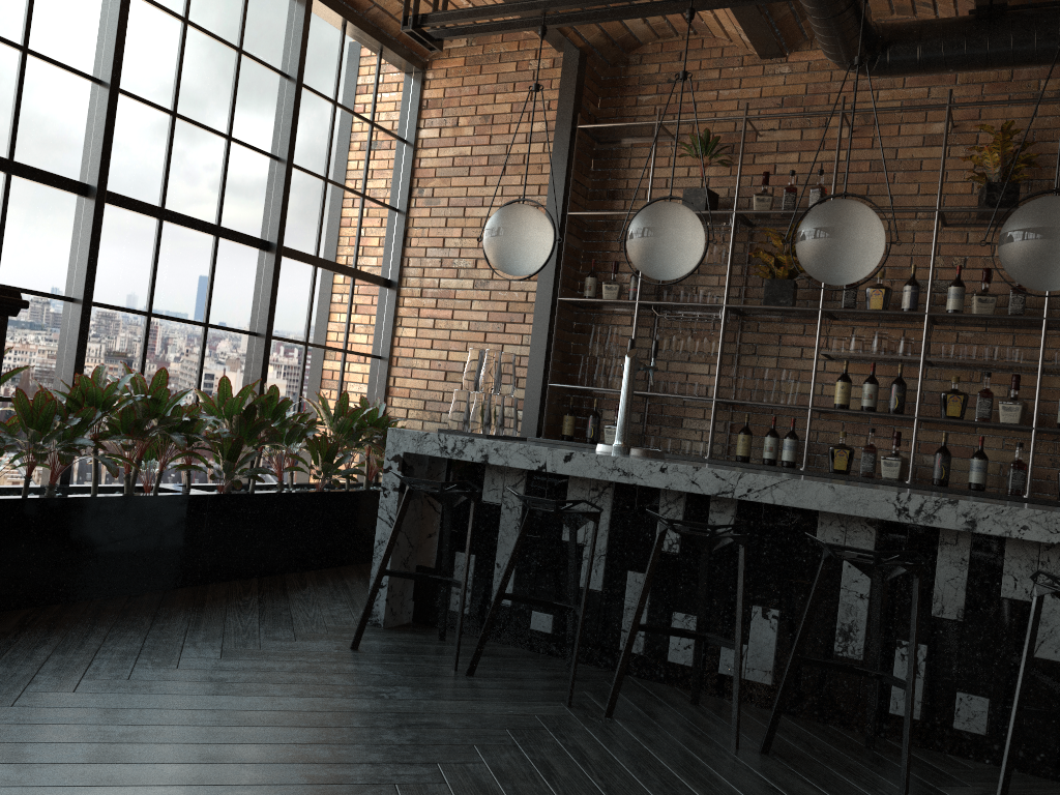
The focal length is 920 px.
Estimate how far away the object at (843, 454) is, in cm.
530.8
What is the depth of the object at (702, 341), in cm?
582.5
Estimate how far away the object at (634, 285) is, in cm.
598.9
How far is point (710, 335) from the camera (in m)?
5.584
